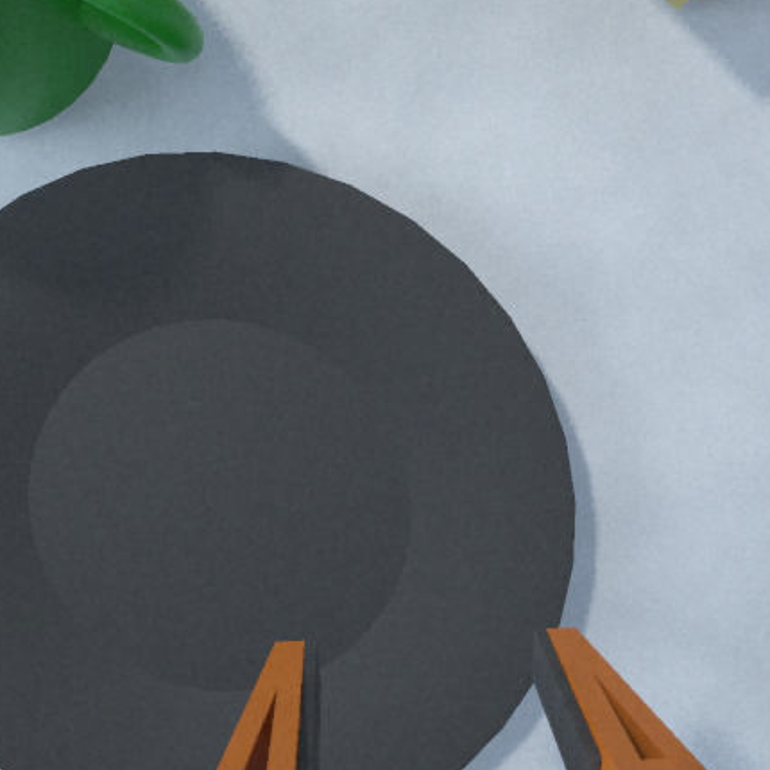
the spot at (448,274) offset from fingertips: 0.016 meters right; 0.042 meters up; 0.101 meters forward
the plate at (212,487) depth: 0.226 meters
horizontal and vertical end effector correction for the spot at (697,385): 0.091 meters right; 0.008 meters up
